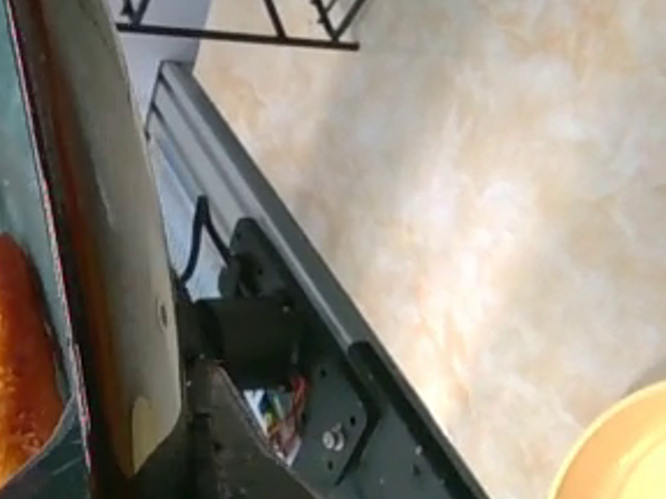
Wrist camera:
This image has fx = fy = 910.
From where the picture was taken, the spot at (170,75) is about 30.9 inches away.
The camera's distance to the spot at (532,189) comes out to 17.1 inches.
Of the spot at (328,84) and the spot at (73,456), the shallower in depth is the spot at (73,456).
The distance between the lens and the spot at (212,33) is 20.2 inches.
The estimated depth of the spot at (451,189) from the camera is 19.0 inches.
The camera depth at the spot at (158,472) is 3.8 inches.
